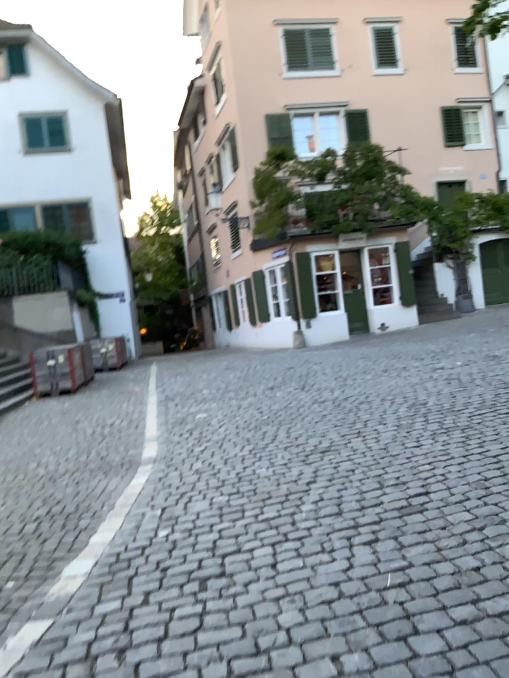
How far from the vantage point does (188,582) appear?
114 inches

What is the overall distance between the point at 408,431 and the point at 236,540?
2201 mm

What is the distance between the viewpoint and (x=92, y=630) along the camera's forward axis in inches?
100

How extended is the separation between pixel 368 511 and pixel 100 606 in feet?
5.32

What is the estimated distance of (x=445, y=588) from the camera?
2.53 m

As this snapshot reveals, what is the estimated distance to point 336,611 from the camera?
96.0 inches

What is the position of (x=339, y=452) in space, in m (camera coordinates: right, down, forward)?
(0.71, 1.00, 4.68)

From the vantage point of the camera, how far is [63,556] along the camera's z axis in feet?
11.4

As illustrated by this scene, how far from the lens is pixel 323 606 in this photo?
2.49 m

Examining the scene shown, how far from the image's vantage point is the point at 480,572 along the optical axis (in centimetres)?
263

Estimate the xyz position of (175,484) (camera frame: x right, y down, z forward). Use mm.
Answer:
(-617, 1208, 4496)

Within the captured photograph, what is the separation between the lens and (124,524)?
384 cm

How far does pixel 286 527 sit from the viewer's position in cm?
341

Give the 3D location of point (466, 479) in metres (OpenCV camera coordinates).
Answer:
(1.40, 0.97, 3.74)
